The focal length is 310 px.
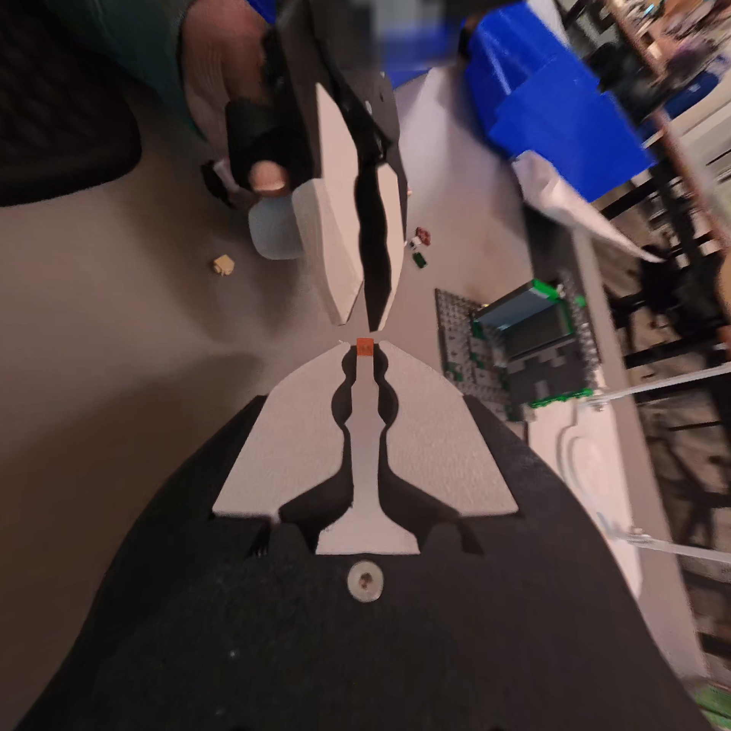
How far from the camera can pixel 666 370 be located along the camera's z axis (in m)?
2.512

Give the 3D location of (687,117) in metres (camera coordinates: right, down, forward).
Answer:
(3.693, -2.844, 3.522)

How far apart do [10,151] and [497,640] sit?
0.266 m

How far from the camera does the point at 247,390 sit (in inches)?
7.43

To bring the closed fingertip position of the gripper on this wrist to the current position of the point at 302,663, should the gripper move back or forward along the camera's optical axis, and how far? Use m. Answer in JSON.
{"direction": "back", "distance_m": 0.103}

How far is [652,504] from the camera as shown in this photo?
0.384m

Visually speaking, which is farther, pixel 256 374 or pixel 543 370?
pixel 543 370

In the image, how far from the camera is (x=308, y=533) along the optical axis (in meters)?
0.072

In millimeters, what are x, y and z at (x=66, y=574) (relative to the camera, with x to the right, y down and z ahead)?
(-126, 88, 129)

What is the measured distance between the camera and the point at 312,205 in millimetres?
119

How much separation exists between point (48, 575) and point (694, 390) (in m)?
2.094

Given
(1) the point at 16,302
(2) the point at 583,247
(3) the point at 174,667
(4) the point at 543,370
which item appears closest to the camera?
(3) the point at 174,667

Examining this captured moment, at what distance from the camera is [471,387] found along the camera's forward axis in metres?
0.280

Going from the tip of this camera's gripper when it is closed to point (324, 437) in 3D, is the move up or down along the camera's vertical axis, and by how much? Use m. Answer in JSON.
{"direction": "down", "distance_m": 0.027}

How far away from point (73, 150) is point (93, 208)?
0.093 ft

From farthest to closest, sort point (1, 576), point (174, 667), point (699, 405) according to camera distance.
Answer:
point (699, 405)
point (1, 576)
point (174, 667)

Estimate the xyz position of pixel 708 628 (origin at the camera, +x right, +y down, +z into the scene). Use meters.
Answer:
(1.728, 1.323, 1.546)

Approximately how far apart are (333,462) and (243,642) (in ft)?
0.117

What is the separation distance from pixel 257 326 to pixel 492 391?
217 millimetres

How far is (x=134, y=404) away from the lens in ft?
0.522

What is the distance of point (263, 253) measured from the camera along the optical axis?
14.9 centimetres

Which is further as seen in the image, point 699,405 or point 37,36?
point 699,405

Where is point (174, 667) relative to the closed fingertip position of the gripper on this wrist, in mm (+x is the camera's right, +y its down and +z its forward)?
(-26, 49, -103)

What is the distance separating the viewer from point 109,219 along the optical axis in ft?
0.594

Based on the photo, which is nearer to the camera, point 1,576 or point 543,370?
point 1,576

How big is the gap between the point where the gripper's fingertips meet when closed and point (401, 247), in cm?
6.6

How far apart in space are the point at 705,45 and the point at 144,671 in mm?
4301
